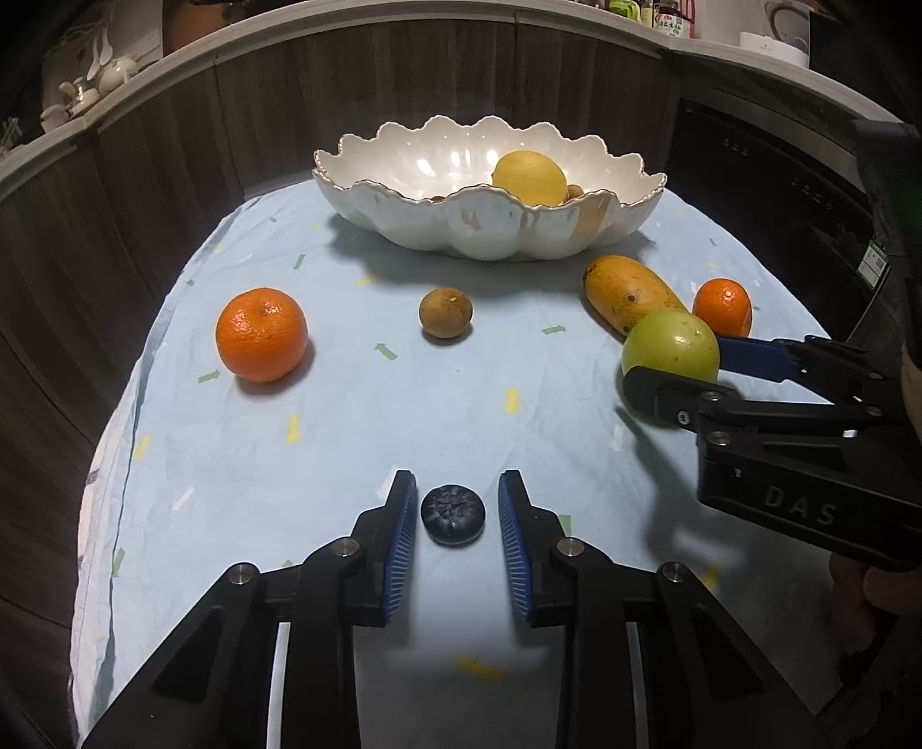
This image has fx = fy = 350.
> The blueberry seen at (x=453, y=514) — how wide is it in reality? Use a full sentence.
Side to side, the width of the blueberry seen at (x=453, y=514) is about 0.8 inches.
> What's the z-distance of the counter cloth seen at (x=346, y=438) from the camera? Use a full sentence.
Relative to the camera, the counter cloth seen at (x=346, y=438) sits at a depth of 5.5 inches.
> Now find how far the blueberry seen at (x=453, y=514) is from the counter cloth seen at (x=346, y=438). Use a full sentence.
Between the counter cloth seen at (x=346, y=438) and the blueberry seen at (x=453, y=514), the distance is 2.2 inches.
